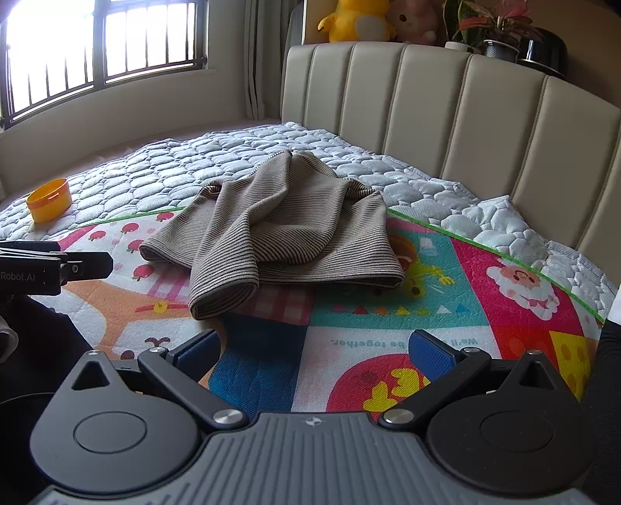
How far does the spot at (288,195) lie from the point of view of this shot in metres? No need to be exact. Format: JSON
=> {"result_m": 0.44}
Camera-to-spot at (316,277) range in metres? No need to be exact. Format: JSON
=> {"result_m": 0.32}
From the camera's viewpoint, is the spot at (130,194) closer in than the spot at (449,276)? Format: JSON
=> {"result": false}
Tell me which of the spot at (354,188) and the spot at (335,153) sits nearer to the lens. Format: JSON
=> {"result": "spot at (354,188)"}
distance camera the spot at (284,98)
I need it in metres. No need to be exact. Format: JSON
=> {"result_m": 1.00}
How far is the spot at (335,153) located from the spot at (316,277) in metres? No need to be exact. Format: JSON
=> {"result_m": 0.50}
